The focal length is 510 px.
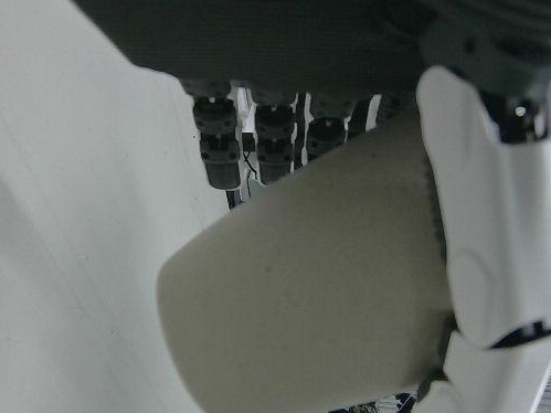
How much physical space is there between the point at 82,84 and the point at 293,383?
387 mm

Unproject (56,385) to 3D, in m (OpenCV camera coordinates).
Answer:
(-0.184, 0.151, 0.423)

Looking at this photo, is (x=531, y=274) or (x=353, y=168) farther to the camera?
(x=353, y=168)

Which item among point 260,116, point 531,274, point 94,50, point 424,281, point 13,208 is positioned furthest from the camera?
point 94,50

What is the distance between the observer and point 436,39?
75mm

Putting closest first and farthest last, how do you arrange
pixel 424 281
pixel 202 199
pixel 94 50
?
pixel 424 281 → pixel 94 50 → pixel 202 199

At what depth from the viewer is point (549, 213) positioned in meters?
0.07

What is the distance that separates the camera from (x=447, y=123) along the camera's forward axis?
0.08 metres

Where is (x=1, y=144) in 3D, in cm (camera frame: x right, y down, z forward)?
(-18.5, -4.2, 34.4)

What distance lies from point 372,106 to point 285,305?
0.12 meters

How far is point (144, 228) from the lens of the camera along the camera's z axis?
577mm

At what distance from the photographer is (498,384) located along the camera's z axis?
85 mm

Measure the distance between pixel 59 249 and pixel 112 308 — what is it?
4.59 inches

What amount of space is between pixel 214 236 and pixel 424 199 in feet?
0.18

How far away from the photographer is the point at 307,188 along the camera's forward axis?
123 millimetres

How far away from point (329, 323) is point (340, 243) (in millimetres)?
18

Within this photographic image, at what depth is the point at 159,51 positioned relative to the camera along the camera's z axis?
0.09 m

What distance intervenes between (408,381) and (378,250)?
3.1 centimetres

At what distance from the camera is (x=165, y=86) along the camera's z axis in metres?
0.61

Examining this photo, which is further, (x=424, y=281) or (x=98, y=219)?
(x=98, y=219)

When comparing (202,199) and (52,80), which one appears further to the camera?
(202,199)

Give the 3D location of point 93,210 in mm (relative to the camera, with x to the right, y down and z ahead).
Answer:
(-167, 4, 466)

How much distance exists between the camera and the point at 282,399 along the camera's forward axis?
124mm
